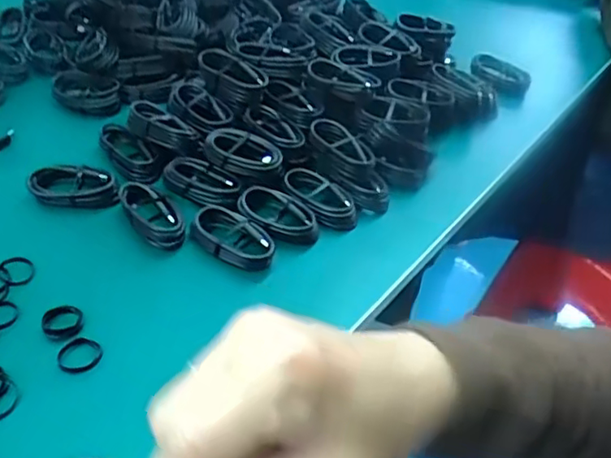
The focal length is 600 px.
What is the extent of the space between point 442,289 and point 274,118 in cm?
66.3

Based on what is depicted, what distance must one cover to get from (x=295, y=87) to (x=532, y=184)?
427 mm

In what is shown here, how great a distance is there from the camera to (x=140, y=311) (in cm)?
44.4

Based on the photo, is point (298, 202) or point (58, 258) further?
point (298, 202)

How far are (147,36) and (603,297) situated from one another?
0.710m

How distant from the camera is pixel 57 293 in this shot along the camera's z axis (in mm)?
442

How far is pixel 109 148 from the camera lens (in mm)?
534

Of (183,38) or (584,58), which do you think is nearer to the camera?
(183,38)

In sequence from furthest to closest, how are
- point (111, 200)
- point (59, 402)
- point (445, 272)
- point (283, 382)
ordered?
point (445, 272) > point (111, 200) > point (59, 402) > point (283, 382)

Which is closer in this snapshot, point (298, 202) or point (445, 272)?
point (298, 202)

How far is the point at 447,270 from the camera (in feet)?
3.559

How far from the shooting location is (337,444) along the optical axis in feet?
0.649

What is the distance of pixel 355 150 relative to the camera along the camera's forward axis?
21.19 inches

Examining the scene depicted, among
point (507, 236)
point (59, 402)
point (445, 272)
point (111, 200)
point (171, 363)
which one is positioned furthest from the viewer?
point (445, 272)

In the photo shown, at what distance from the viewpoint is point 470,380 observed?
23.6 cm

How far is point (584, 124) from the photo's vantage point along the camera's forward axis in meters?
0.755

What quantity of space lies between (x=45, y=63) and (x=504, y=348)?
1.825 ft

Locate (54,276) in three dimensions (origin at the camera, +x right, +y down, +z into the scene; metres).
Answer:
(-0.189, 0.036, 0.452)

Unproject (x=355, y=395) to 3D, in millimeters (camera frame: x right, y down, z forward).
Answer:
(16, 55, 198)

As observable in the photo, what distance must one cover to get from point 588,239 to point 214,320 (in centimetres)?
63.4

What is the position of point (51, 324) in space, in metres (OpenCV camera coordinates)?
(-0.175, 0.066, 0.414)

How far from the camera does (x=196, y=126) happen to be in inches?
21.71

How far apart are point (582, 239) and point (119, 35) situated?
0.682 m
